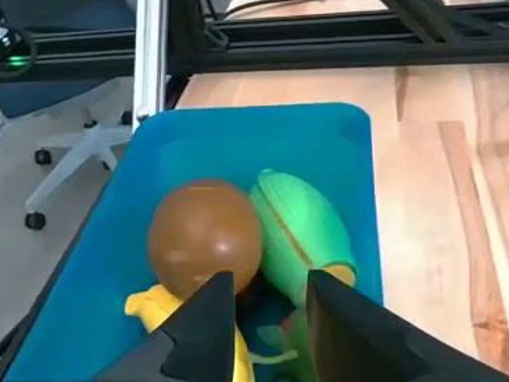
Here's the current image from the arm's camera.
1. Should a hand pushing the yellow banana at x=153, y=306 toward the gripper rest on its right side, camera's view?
no
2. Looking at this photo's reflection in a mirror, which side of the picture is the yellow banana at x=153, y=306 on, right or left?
right
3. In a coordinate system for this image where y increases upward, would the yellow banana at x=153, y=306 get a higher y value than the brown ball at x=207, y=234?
no
